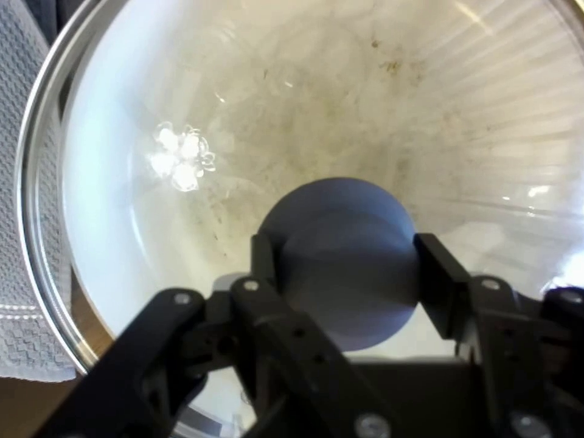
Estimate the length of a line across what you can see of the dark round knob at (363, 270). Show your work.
Real span: about 5.9 cm
Opposite edges: (282, 199), (412, 313)
Apparent span = sqrt((412 - 282)^2 + (313 - 199)^2) = 173 px
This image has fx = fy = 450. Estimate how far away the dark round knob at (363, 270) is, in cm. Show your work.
Depth = focal length * real span / apparent span = 450 * 5.9 / 173 = 15.3 cm
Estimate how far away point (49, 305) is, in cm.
20.5
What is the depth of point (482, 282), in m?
0.127
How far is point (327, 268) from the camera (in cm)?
14.5
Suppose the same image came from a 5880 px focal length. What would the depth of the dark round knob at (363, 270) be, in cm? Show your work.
Depth = focal length * real span / apparent span = 5880 * 5.9 / 173 = 200.5 cm
